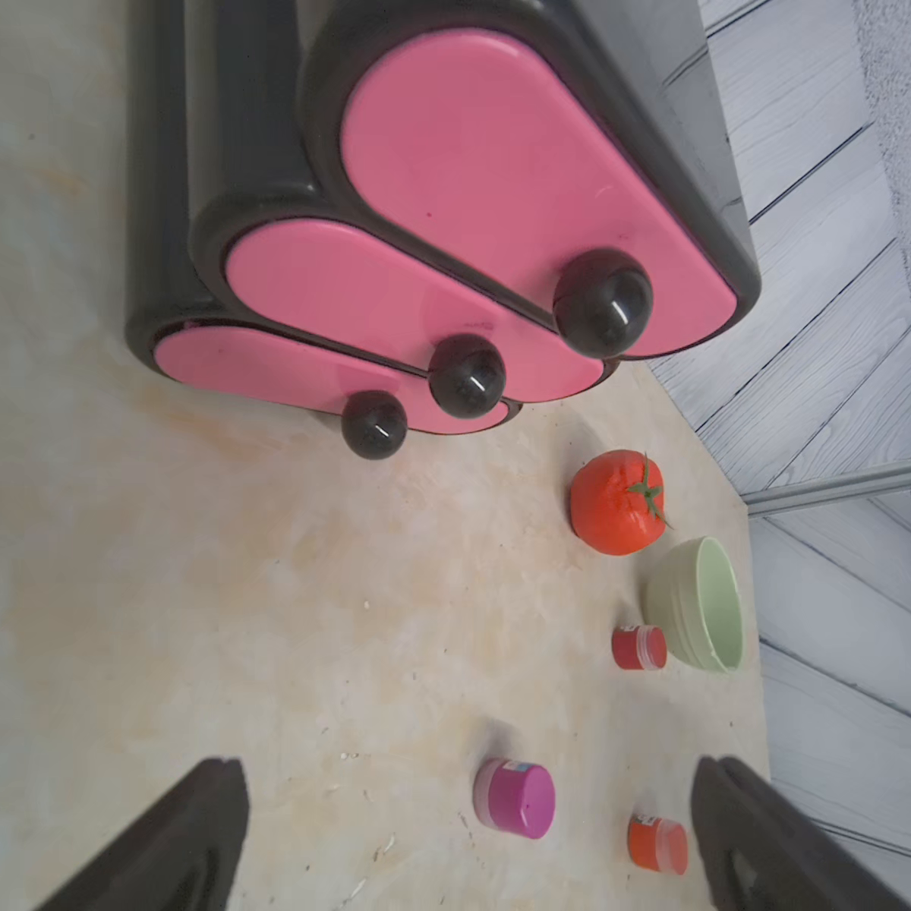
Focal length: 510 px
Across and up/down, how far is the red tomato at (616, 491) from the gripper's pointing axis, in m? In the gripper frame, pointing the fingers straight at the red tomato at (616, 491) calls for a shift of 0.121 m to the right and 0.089 m down.
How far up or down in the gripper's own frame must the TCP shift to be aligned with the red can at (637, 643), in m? The up/down offset of the red can at (637, 643) from the tool axis, in gripper coordinates, is 0.210 m down.
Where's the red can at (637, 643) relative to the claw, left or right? It's right for the red can at (637, 643).
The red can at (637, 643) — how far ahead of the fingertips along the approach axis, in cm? About 24.8 cm.
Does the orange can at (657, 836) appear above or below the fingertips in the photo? The orange can at (657, 836) appears below the fingertips in the photo.
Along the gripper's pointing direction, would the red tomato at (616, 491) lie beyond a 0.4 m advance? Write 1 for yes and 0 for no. 0
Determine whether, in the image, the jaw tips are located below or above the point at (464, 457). In the image, the jaw tips are below the point at (464, 457).
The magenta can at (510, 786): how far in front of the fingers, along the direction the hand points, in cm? That'd be 11.1 cm.
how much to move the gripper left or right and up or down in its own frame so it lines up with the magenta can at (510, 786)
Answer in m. Go 0.032 m to the right and 0.173 m down.
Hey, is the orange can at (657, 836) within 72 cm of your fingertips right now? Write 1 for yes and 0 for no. 1
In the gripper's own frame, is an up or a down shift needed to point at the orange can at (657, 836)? In the gripper's frame, pointing straight at the orange can at (657, 836) requires the gripper to move down.
